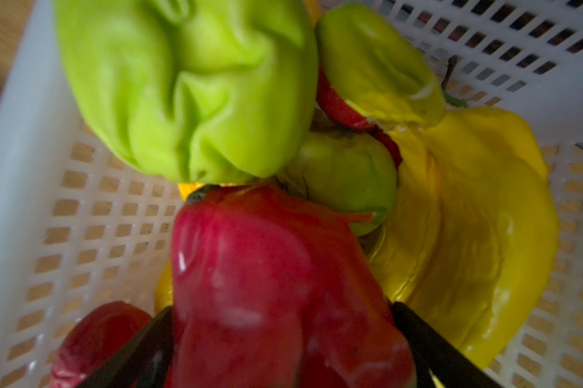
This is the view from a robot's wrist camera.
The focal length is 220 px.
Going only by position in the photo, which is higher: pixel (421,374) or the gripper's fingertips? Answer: The gripper's fingertips.
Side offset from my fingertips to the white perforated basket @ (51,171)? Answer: Left: 0.083 m.
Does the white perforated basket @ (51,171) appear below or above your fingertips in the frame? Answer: Above.
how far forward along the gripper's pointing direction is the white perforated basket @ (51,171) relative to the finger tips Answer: Roughly 0.013 m.
